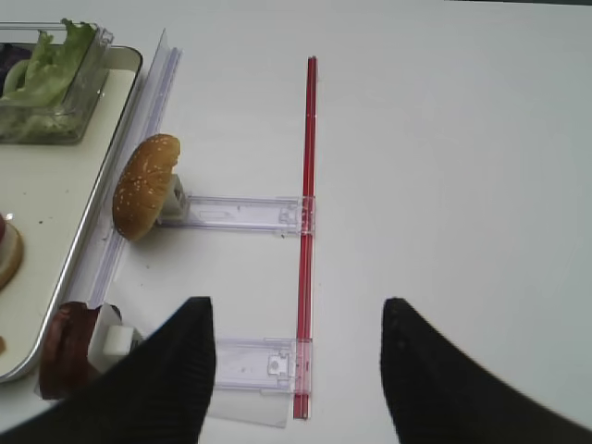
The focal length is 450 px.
1. Compute the depth of the spot at pixel 265,411 in camera coordinates.
0.315 metres
2. Is the spot at pixel 509,344 farther from the camera than the spot at pixel 387,22, or is it the other way around?
the spot at pixel 387,22
3. How far is the spot at pixel 528,158 away from the spot at pixel 387,22?
0.256 metres
4. How far away from the viewer does the spot at pixel 80,250 sit?
0.379 metres
5. Where along the depth axis is the spot at pixel 575,137, counting from the camera?
0.470 metres
